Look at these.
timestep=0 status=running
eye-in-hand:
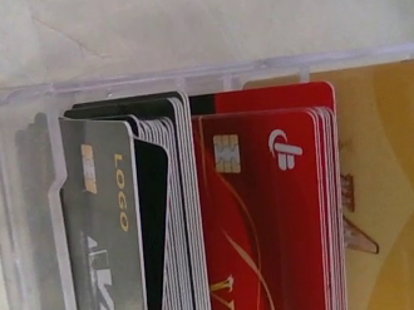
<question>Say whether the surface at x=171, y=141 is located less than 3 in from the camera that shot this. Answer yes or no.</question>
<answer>No</answer>
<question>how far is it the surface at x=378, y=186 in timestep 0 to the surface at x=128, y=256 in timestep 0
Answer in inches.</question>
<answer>2.7 in</answer>
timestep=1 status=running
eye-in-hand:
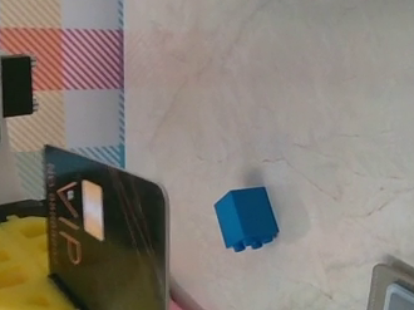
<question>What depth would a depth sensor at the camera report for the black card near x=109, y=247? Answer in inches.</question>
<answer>3.6 in</answer>
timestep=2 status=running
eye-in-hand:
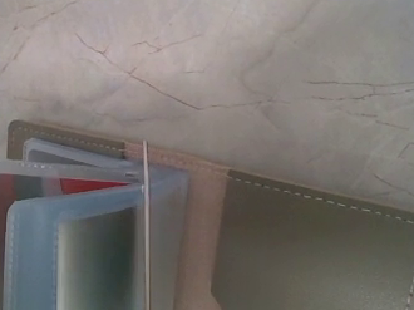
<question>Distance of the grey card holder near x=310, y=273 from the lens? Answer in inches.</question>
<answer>5.8 in</answer>
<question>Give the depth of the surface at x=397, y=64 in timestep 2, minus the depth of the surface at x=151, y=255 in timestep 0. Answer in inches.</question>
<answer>1.0 in</answer>
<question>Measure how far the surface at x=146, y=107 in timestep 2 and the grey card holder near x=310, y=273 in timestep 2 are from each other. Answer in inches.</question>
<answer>3.0 in</answer>
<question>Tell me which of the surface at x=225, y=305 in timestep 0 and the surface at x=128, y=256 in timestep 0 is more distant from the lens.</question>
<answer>The surface at x=225, y=305 in timestep 0</answer>
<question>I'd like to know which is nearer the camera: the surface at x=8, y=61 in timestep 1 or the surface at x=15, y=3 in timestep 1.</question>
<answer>The surface at x=8, y=61 in timestep 1</answer>
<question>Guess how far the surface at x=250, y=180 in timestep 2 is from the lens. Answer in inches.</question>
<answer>6.2 in</answer>
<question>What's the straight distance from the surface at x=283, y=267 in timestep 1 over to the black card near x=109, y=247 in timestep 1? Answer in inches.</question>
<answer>12.4 in</answer>
